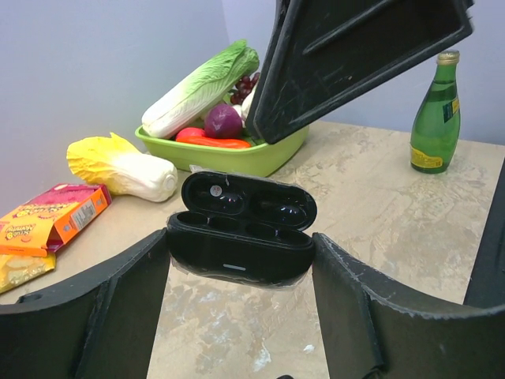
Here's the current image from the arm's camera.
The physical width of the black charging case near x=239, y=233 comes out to 6.3cm.
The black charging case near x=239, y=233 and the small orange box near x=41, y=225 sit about 45.5cm from each other.
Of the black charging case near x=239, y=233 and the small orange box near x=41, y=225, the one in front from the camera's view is the black charging case.
